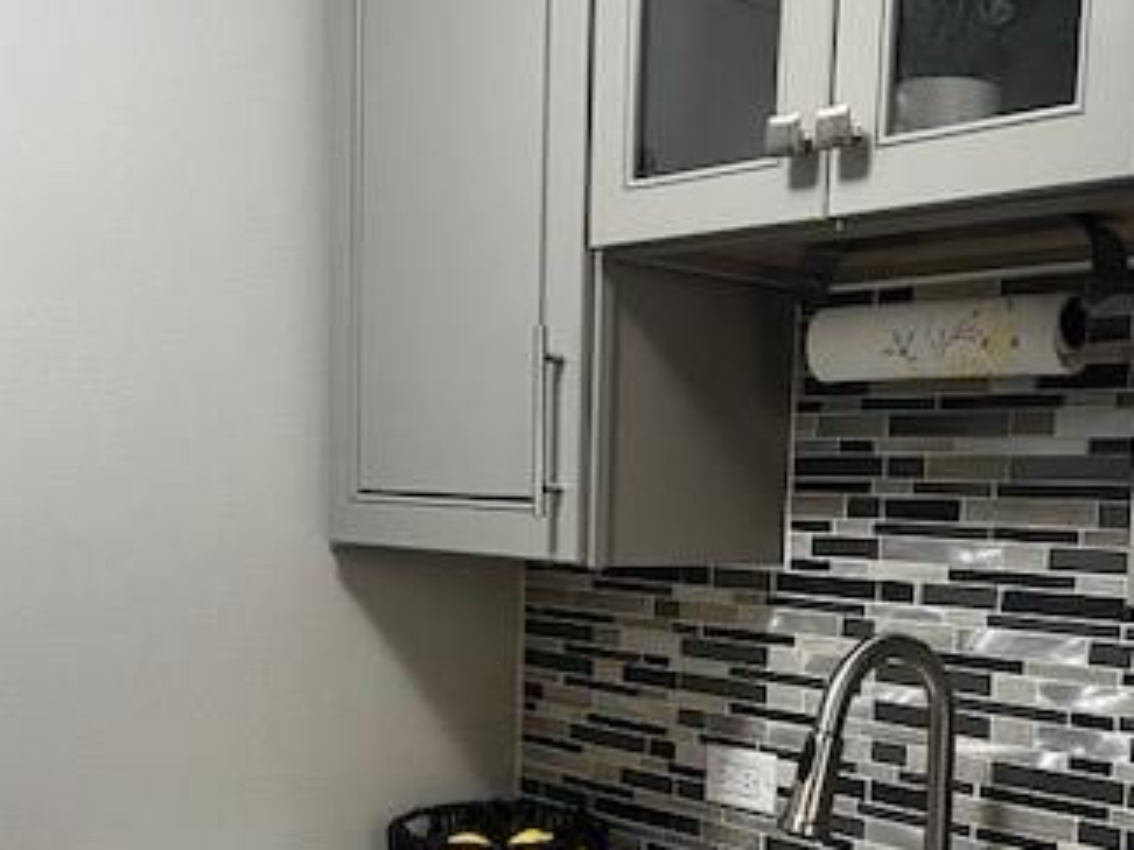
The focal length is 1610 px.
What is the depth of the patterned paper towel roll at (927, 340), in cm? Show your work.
Edges: (804, 343), (1086, 336)
Real size ≈ 27.7 cm
Size in the image = √((1086 - 804)² + (343 - 336)²) = 282 px
Depth = focal length × real size / size in the image = 1610 × 27.7 / 282 = 158.1 cm
